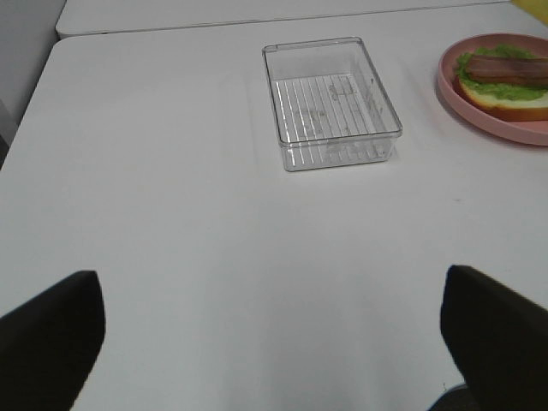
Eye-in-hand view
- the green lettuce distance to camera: 20 inches.
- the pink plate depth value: 19 inches.
